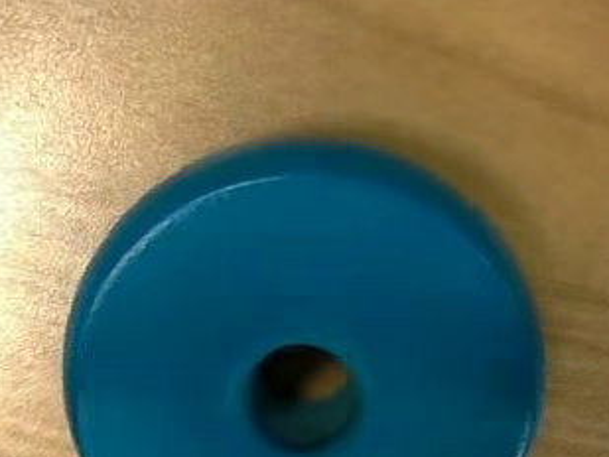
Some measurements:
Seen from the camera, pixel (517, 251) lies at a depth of 12 cm.
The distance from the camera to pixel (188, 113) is 11 cm.
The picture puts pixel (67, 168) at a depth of 12 cm.
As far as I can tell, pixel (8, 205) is 12 cm from the camera.
